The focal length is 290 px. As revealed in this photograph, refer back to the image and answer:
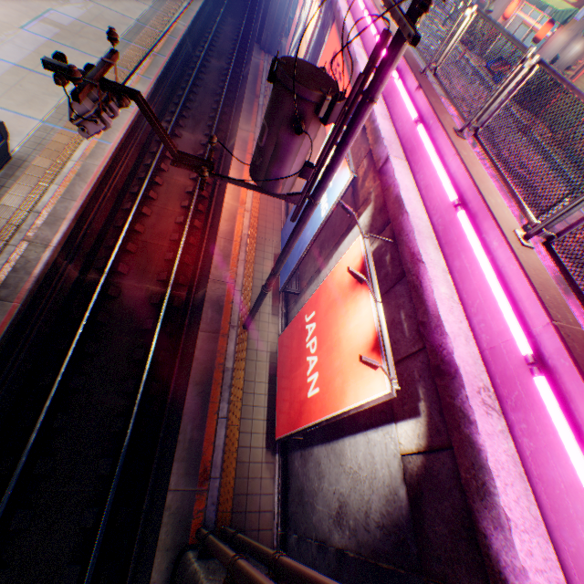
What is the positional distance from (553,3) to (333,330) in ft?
70.4

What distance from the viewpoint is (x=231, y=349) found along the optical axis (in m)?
8.98

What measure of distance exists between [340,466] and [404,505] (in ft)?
5.53

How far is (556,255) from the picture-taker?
3.44 metres

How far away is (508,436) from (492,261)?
78.4 inches

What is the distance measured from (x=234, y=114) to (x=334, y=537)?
2095 centimetres

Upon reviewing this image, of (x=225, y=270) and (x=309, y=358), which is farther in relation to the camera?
(x=225, y=270)

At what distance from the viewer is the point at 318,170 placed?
497 centimetres

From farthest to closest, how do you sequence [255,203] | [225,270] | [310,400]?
[255,203]
[225,270]
[310,400]

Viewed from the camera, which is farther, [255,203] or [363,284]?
[255,203]

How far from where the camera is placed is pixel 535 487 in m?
2.77

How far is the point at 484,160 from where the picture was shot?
8.91 metres

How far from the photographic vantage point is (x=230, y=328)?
30.6ft

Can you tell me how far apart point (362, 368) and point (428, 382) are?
84cm

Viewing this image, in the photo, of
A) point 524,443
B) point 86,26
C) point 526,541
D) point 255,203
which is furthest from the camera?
point 86,26

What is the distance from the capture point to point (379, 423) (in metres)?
4.51

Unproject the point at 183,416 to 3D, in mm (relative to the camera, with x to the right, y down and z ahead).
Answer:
(-2806, 3233, 7578)

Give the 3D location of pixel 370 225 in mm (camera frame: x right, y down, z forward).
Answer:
(1594, -1336, 5898)

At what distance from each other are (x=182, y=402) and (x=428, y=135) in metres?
8.73

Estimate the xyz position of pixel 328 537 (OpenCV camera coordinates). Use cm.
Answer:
(66, 436, 520)

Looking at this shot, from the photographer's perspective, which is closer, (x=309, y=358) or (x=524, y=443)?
(x=524, y=443)

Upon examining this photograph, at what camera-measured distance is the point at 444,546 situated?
10.2 feet

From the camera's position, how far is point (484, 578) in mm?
2695
